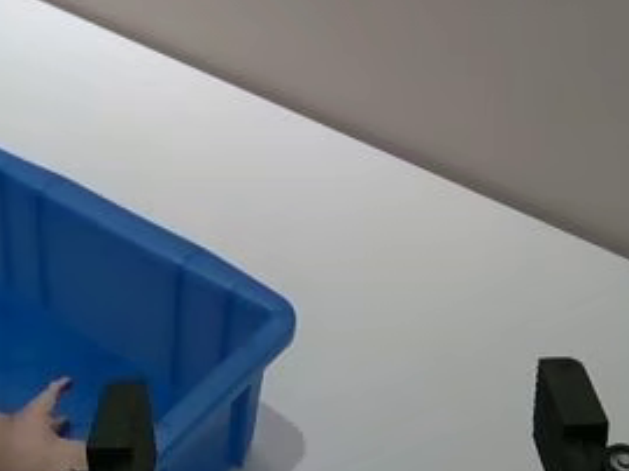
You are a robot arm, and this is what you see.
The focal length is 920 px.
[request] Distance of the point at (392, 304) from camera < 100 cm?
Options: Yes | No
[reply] Yes
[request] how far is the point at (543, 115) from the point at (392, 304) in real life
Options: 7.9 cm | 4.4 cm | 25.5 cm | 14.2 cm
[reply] 14.2 cm
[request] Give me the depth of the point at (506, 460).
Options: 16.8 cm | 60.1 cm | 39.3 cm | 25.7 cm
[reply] 39.3 cm
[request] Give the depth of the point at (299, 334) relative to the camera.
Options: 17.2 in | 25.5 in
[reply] 17.2 in
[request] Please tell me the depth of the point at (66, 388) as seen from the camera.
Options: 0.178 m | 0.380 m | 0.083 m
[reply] 0.380 m
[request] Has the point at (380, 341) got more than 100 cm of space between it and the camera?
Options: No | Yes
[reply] No
